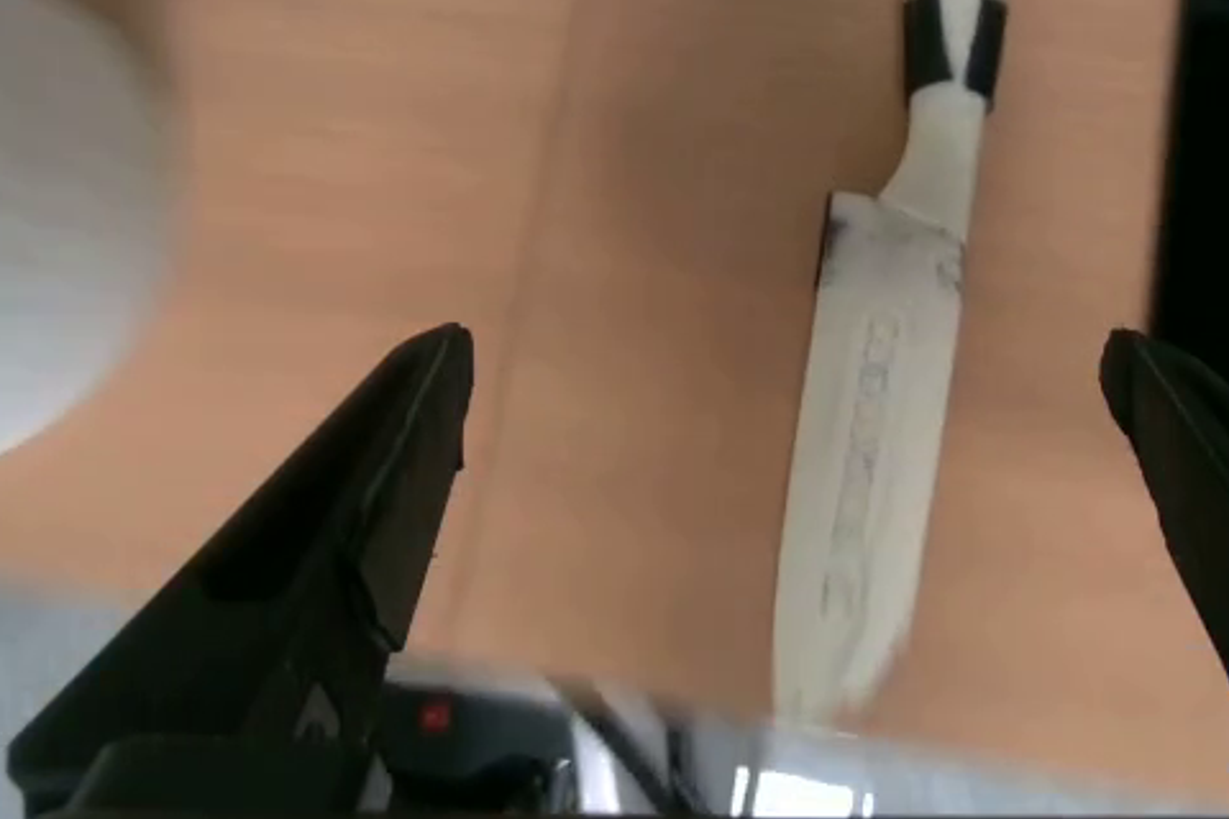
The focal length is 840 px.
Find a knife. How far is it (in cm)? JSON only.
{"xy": [892, 387], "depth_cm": 28.2}
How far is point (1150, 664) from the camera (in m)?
0.279
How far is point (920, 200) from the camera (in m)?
0.290
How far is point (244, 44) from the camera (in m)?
0.321
